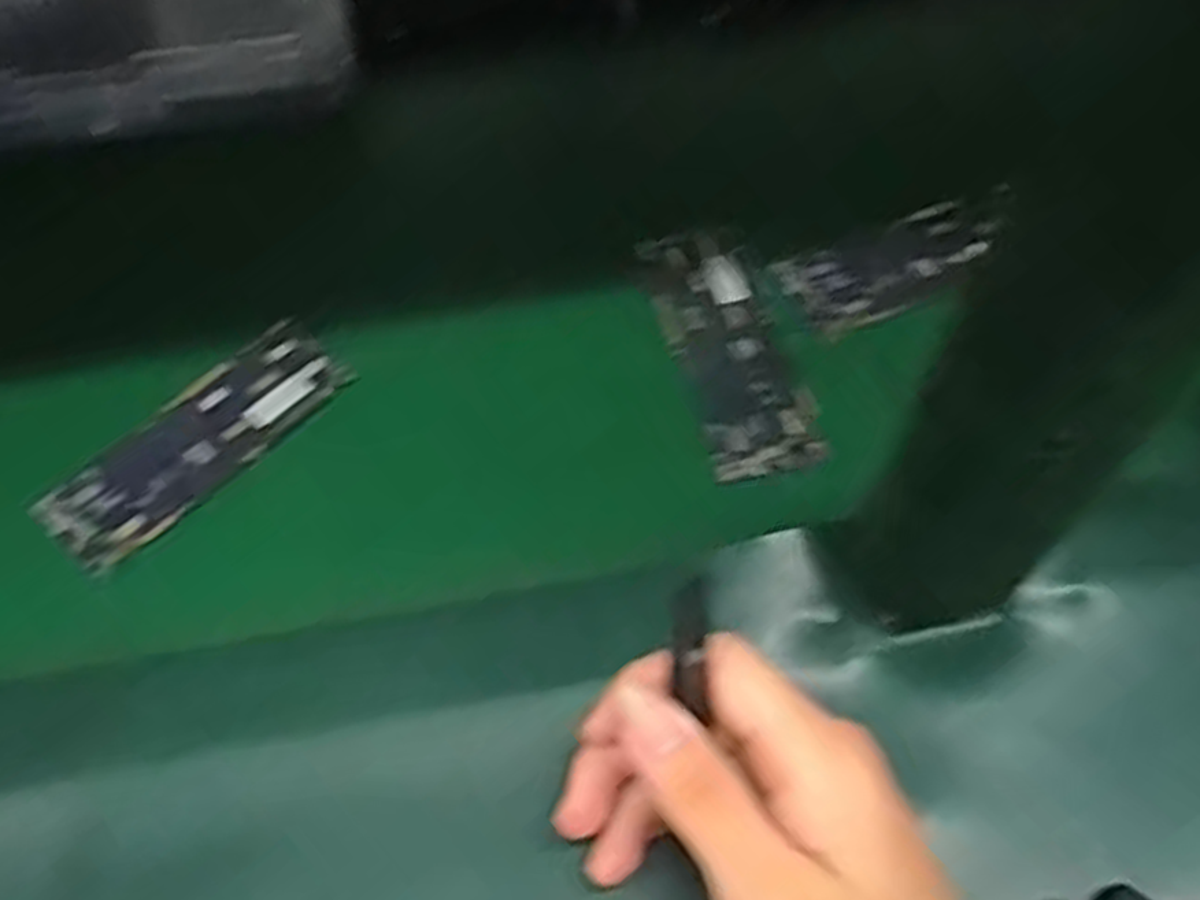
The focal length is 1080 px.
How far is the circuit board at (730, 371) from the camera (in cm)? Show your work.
Opposite edges: (687, 230), (777, 473)
Real size ≈ 10.6 cm
Size in the image = √((777 − 687)² + (473 − 230)²) = 259 px
Depth = focal length × real size / size in the image = 1080 × 10.6 / 259 = 44.2 cm
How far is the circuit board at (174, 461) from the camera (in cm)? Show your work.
Opposite edges: (63, 546), (322, 348)
Real size ≈ 12.9 cm
Size in the image = √((322 − 63)² + (546 − 348)²) = 326 px
Depth = focal length × real size / size in the image = 1080 × 12.9 / 326 = 42.7 cm
